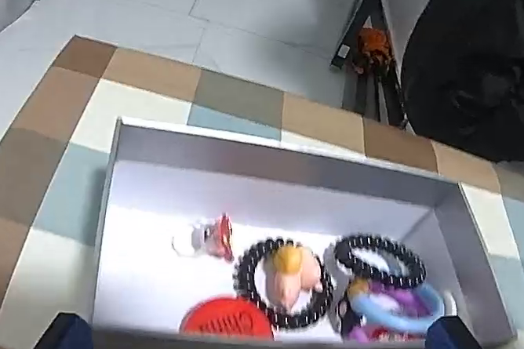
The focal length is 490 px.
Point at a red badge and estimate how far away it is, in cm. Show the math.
Location: (220, 316)
Endpoints: (187, 313), (266, 319)
Apparent size = √((266 - 187)² + (319 - 313)²) = 79 px
True size ≈ 3.6 cm
Depth = focal length · true size / apparent size = 490 · 3.6 / 79 = 22.3 cm
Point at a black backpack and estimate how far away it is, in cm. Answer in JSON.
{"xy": [507, 44], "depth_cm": 46.4}
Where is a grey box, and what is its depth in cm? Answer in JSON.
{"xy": [172, 178], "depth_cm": 22.9}
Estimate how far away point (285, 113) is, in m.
0.34
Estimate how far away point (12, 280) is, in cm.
20.1
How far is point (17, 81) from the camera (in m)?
0.84
